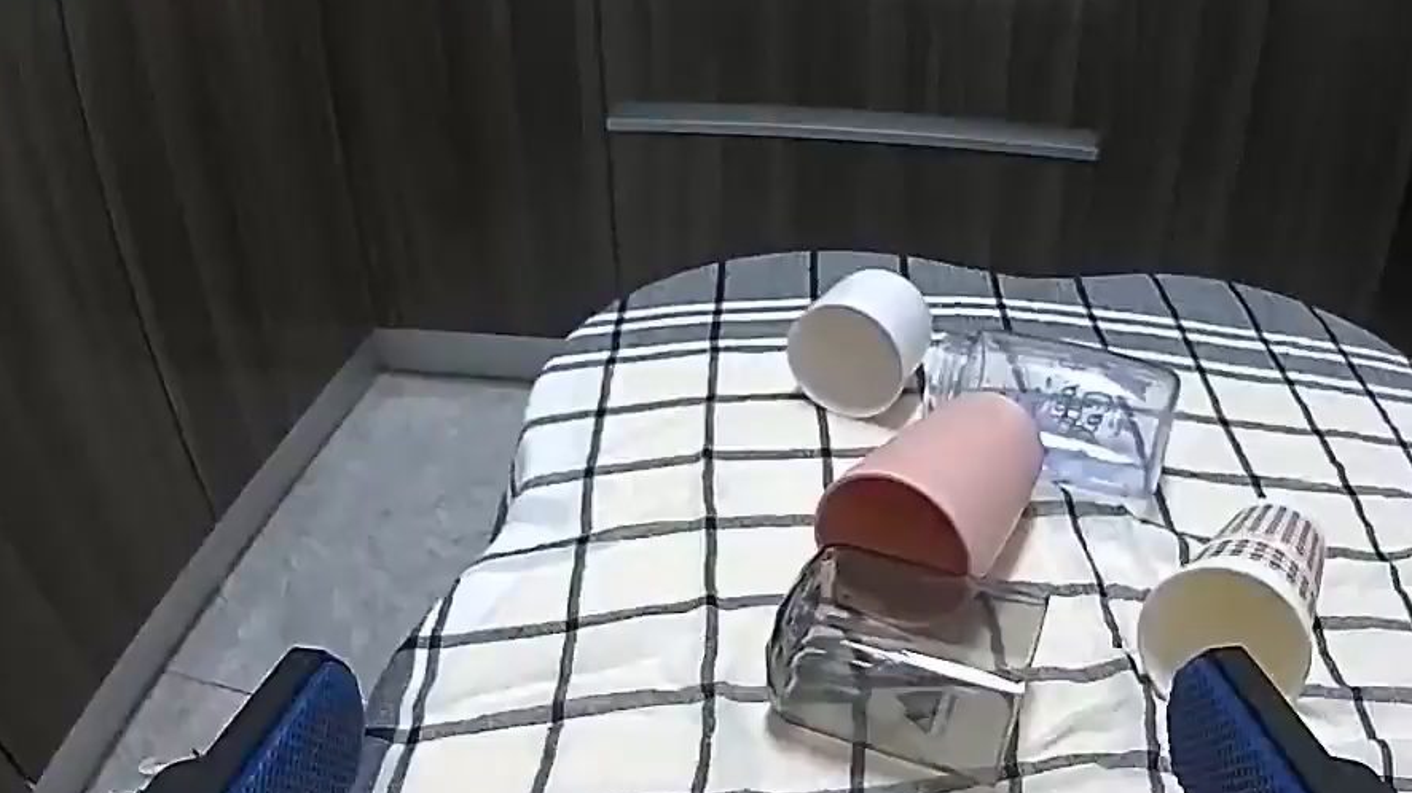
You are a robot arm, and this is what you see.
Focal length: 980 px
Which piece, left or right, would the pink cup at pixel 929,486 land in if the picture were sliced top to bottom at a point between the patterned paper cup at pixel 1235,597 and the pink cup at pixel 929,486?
Left
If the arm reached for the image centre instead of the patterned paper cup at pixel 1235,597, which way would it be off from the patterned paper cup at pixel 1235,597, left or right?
Left
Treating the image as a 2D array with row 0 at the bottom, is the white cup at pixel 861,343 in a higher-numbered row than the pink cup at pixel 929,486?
Yes
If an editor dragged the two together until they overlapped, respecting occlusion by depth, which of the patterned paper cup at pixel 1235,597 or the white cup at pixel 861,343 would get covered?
The white cup
